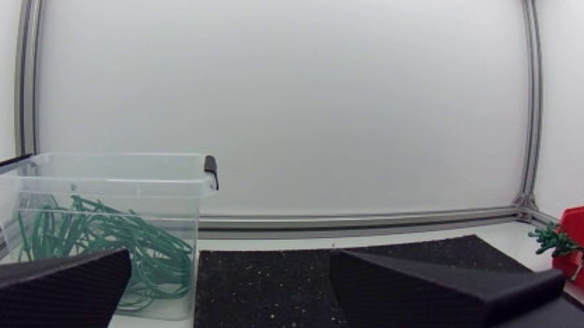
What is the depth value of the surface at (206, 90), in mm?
582 mm
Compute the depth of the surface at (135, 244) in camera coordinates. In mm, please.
289 mm
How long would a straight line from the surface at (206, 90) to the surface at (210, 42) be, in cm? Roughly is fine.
10 cm
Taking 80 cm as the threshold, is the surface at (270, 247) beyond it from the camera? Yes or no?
no
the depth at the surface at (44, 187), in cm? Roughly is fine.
25 cm
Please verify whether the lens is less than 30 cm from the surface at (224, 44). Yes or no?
no
